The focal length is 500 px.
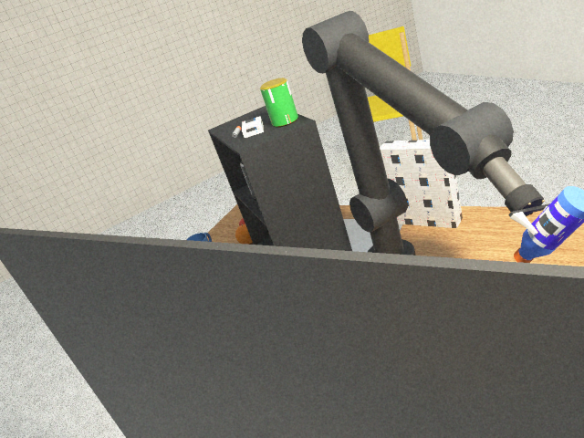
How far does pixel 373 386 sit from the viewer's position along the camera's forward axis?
80.4 cm

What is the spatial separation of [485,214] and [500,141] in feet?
1.988

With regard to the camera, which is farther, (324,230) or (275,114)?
(324,230)

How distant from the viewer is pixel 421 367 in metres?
0.722

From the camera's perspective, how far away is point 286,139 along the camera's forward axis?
126.3 centimetres

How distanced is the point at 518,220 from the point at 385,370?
335 millimetres

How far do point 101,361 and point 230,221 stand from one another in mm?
743

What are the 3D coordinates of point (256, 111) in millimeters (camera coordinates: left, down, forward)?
(106, -324, 1507)

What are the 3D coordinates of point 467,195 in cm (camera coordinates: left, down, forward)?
(-98.9, -13.1, 280.6)

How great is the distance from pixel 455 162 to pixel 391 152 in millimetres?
490

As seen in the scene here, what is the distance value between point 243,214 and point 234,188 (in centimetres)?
9.8

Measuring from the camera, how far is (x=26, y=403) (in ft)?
7.820

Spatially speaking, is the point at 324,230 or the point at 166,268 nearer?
the point at 166,268

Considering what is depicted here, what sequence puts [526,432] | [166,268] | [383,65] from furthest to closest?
[383,65] → [166,268] → [526,432]

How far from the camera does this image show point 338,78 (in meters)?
1.121

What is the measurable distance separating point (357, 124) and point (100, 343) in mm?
839

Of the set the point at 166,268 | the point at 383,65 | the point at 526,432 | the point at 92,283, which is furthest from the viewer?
the point at 92,283

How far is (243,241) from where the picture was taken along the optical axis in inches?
66.58

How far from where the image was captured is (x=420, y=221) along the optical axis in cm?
149.8

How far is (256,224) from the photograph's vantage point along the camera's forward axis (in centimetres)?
166.1

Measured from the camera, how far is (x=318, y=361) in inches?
33.06

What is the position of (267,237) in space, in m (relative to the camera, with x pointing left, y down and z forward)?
(0.082, 0.064, 1.695)

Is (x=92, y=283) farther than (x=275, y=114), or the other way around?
(x=275, y=114)
